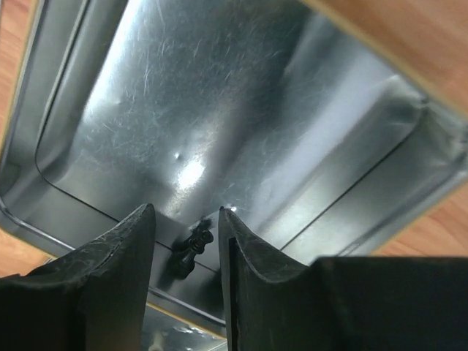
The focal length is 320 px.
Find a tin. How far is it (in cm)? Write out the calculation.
Location: (110, 110)
Opposite edges: (28, 56), (393, 234)
Size in the image = sqrt((393 - 28)^2 + (234 - 56)^2) = 406 px
Physical size: about 22.4 cm
Depth = focal length * physical size / size in the image = 320 * 22.4 / 406 = 17.7 cm
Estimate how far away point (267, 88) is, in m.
0.174
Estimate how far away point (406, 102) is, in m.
0.168
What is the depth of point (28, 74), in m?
0.188
